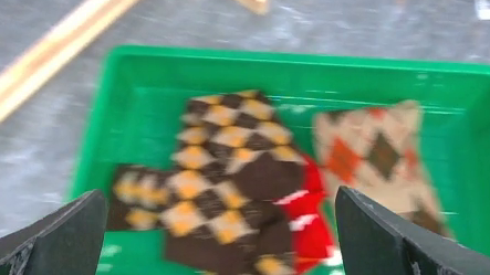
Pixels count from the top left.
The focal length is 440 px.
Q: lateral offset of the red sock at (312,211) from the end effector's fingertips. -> Right: 3.0 in.
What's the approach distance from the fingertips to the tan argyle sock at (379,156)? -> ~6.2 in.
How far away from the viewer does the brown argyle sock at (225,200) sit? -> ~13.6 in.
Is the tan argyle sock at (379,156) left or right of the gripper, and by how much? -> Right: 5.5 in.
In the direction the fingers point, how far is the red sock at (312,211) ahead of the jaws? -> ~4.5 in.
